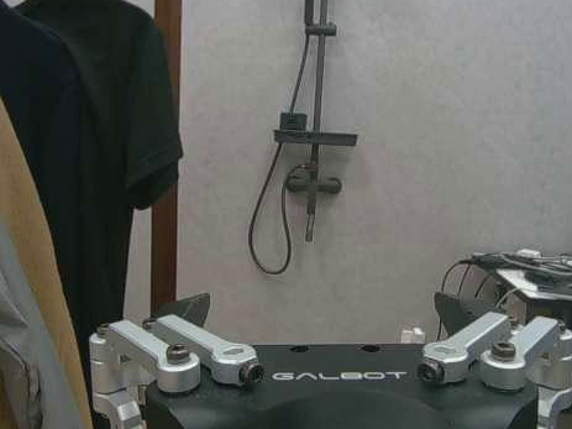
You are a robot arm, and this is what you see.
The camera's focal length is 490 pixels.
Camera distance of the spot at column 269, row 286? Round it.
~1.8 meters
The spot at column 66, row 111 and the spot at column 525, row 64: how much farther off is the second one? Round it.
~1.1 meters
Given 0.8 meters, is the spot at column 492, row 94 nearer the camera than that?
No
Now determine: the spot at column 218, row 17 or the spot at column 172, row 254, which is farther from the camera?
The spot at column 218, row 17
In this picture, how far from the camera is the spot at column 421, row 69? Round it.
~1.6 meters
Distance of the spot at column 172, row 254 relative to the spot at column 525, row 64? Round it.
~1.4 meters
